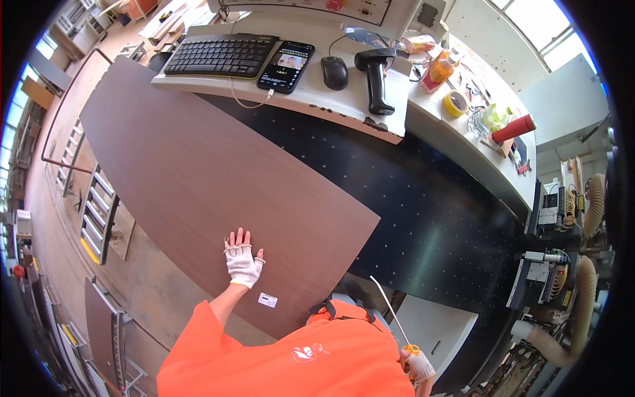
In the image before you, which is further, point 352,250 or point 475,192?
point 475,192

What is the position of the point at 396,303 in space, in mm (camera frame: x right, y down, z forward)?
(732, 882, 1436)

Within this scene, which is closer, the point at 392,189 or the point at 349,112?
the point at 349,112

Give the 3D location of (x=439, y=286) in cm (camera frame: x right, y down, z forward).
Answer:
(54.6, 37.2, 67.3)

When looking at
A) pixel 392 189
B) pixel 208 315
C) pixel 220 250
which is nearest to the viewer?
pixel 208 315

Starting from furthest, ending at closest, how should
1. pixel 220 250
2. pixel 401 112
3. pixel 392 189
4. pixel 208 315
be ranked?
1. pixel 392 189
2. pixel 220 250
3. pixel 401 112
4. pixel 208 315

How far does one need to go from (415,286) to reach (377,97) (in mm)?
691

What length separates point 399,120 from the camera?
0.378 meters

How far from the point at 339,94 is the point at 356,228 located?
17.21 inches

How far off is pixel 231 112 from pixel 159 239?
55.1cm

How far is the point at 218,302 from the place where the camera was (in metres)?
0.465

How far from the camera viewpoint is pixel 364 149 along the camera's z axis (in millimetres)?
713

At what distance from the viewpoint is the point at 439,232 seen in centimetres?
69.1

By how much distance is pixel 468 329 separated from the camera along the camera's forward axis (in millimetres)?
672

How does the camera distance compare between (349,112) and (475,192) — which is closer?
(349,112)

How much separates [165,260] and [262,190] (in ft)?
4.526

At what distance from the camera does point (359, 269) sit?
2.211ft

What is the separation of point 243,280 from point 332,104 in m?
0.545

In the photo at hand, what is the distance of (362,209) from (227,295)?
0.505 m

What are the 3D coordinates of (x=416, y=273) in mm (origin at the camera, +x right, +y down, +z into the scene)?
(415, 294, 677)

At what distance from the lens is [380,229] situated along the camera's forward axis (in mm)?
684

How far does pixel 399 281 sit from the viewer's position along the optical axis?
67.3 centimetres

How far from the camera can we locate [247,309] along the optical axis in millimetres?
610
